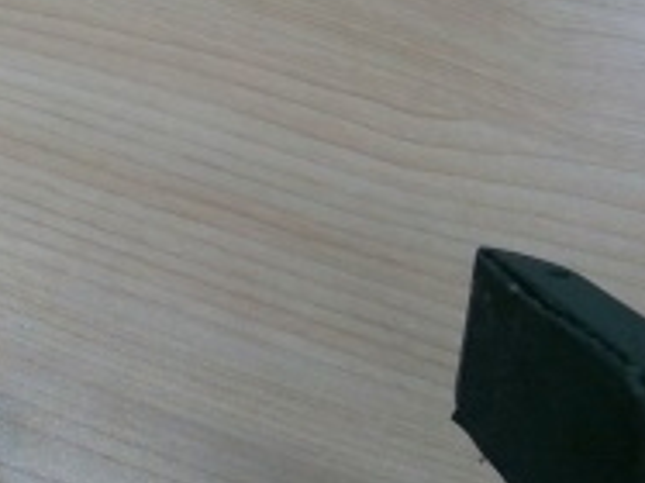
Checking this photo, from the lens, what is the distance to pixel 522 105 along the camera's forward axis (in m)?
0.206

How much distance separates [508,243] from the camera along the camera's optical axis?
0.178m

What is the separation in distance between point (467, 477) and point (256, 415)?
0.039 meters

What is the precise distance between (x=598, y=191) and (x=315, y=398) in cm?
9.0

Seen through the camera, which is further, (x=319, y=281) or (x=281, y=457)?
(x=319, y=281)

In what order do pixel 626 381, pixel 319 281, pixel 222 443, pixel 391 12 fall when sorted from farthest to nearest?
pixel 391 12 → pixel 319 281 → pixel 222 443 → pixel 626 381

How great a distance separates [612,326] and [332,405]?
0.072m

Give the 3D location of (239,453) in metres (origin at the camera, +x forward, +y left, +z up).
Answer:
(0.136, 0.015, -0.039)

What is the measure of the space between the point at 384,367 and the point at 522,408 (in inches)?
2.49

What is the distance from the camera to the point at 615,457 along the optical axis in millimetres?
77

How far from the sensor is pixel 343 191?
7.00 inches

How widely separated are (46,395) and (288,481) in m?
0.047

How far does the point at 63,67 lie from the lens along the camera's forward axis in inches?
7.31

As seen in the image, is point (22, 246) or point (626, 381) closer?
point (626, 381)

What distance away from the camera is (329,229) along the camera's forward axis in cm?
17.0

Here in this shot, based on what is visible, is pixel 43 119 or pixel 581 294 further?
pixel 43 119

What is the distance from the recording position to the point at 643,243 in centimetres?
18.5

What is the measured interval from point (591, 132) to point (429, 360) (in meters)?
0.083

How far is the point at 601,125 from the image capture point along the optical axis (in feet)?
0.676

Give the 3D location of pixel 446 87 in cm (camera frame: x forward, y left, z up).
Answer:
(20.5, -3.1, 4.0)

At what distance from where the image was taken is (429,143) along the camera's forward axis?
19.2 cm

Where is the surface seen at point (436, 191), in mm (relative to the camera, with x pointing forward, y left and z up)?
(183, -25, 12)

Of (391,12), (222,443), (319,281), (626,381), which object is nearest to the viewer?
(626,381)
